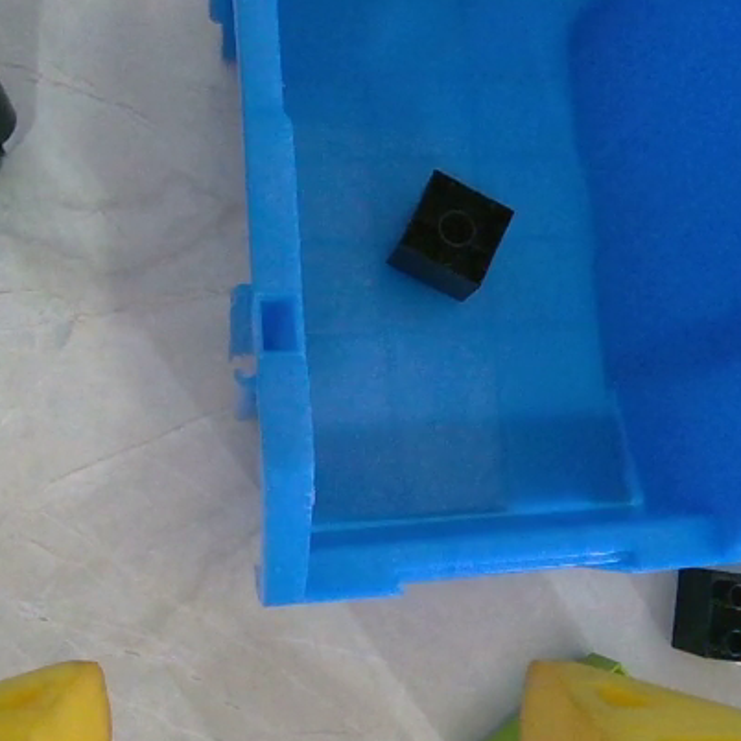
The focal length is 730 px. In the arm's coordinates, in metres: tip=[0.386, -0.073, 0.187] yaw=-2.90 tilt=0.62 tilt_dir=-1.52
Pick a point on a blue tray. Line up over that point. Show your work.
Blue tray: at (664, 388)
Spot straight below the gripper: (245, 599)
Gap right in the picture ≈ 0.138 m
Gap up in the picture ≈ 0.070 m
Picture right, in the arm's axes = (cos(yaw), sin(yaw)) = (cos(-2.90), sin(-2.90)) = (-0.971, -0.239)
Picture up, in the arm's axes = (-sin(yaw), cos(yaw)) = (0.239, -0.971)
Move = gap right × picture right + gap up × picture up = 0.138 × (-0.971, -0.239) + 0.070 × (0.239, -0.971) = (-0.117, -0.101) m
Target = tip + move = (0.386, -0.073) + (-0.117, -0.101) = (0.269, -0.174) m
Distance to move = √((-0.117)² + (-0.101)²) = 0.155 m
Lined up before the move (within 0.02 m)? 0.155 ≥ 0.02, so no
